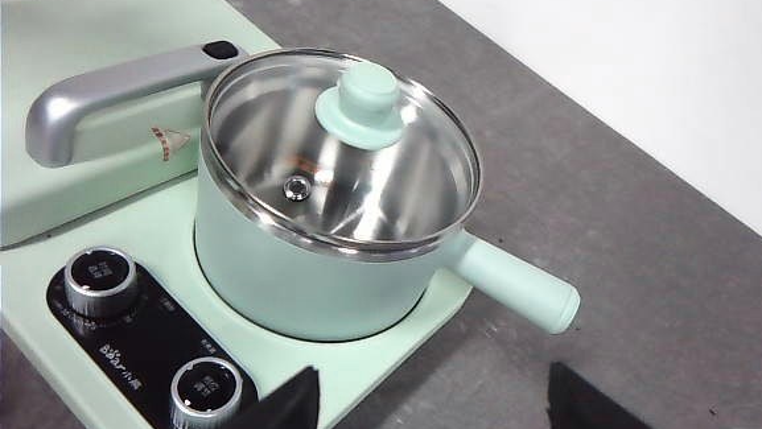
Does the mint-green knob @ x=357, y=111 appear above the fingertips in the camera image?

Yes.

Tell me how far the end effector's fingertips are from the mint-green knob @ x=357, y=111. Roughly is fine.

21 centimetres in a straight line.

